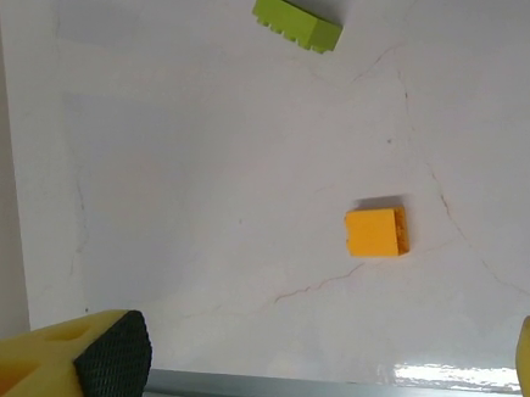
Treated as a south-up map, would the square orange brick near (377, 230) lie to the south of the lime green brick near (303, 28)? No
Scanning the photo from its right edge to its left, does the centre come before or after the square orange brick near (377, 230)? After
